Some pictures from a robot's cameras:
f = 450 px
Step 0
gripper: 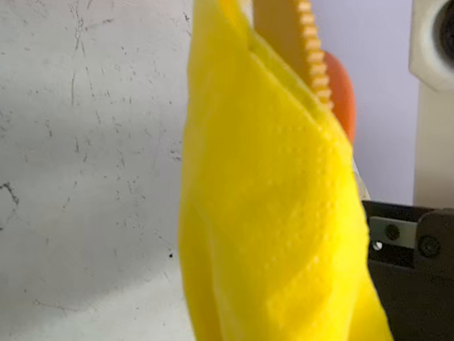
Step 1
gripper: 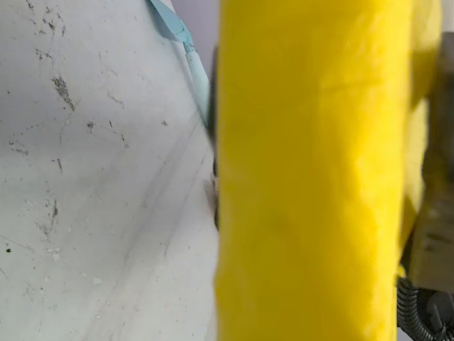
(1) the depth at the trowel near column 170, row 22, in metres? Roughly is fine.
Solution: That's 0.63 m.
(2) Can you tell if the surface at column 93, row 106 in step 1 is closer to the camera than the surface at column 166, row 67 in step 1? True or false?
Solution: True
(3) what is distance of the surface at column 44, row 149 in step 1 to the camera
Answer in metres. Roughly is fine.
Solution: Approximately 0.35 m.
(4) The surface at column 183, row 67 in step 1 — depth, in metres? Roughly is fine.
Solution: The surface at column 183, row 67 in step 1 sits about 0.66 m away.
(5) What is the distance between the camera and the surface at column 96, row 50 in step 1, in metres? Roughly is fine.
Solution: Estimated at 0.47 m.
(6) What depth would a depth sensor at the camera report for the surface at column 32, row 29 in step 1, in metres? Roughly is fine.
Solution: I'd estimate 0.39 m.
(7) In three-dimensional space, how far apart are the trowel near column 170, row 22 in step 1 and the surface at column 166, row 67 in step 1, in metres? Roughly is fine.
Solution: Roughly 0.06 m.
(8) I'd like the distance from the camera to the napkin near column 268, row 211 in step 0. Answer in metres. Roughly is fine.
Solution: 0.08 m.
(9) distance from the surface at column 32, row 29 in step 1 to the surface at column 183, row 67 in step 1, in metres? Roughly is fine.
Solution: 0.29 m
